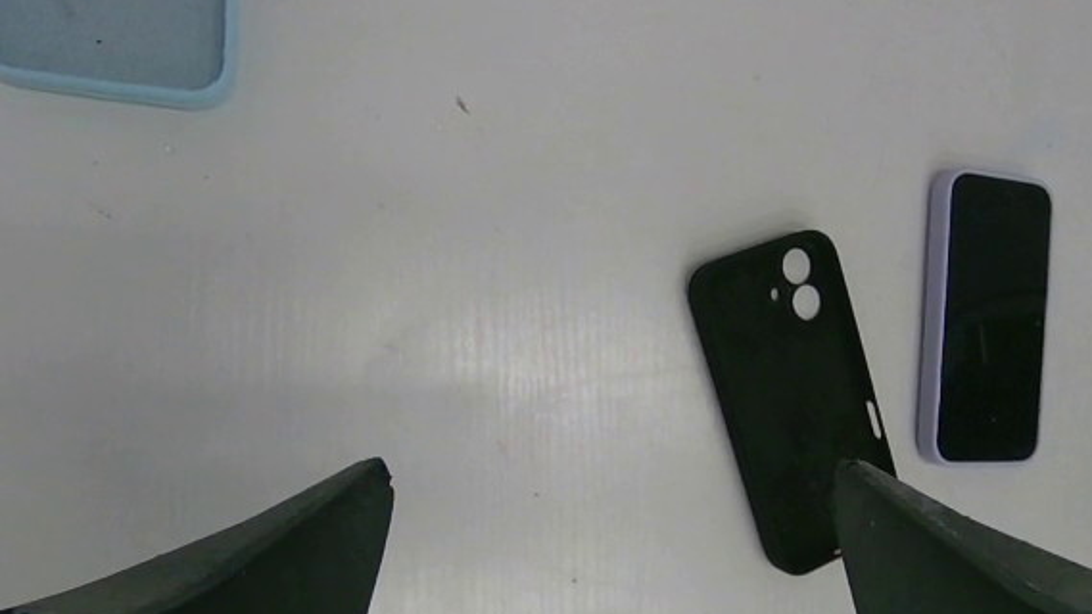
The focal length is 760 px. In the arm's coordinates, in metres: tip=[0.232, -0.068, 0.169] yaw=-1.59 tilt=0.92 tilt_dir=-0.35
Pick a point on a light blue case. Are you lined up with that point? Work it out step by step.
Light blue case: at (118, 4)
Going straight down, the gripper lands at: (462, 420)
Offset right in the picture ~ -0.112 m
Offset up in the picture ~ 0.141 m
Picture right, in the arm's axes = (cos(yaw), sin(yaw)) = (cos(-1.59), sin(-1.59)) = (-0.019, -1.000)
Picture up, in the arm's axes = (-sin(yaw), cos(yaw)) = (1.000, -0.019)
Move = offset right * picture right + offset up * picture up = -0.112 * (-0.019, -1.000) + 0.141 * (1.000, -0.019) = (0.143, 0.109) m
New position = tip + move = (0.232, -0.068) + (0.143, 0.109) = (0.375, 0.041) m
Distance to move = sqrt(0.143**2 + 0.109**2) = 0.180 m
Lined up (within 0.02 m)? 0.180 >= 0.02, so no
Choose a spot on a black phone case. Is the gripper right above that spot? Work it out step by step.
Black phone case: at (791, 377)
Going straight down, the gripper lands at: (462, 420)
Offset right in the picture ~ 0.148 m
Offset up in the picture ~ 0.016 m
Picture right, in the arm's axes = (cos(yaw), sin(yaw)) = (cos(-1.59), sin(-1.59)) = (-0.019, -1.000)
Picture up, in the arm's axes = (-sin(yaw), cos(yaw)) = (1.000, -0.019)
Move = offset right * picture right + offset up * picture up = 0.148 * (-0.019, -1.000) + 0.016 * (1.000, -0.019) = (0.013, -0.148) m
New position = tip + move = (0.232, -0.068) + (0.013, -0.148) = (0.245, -0.216) m
Distance to move = sqrt(0.013**2 + (-0.148)**2) = 0.149 m
Lined up (within 0.02 m)? 0.149 >= 0.02, so no
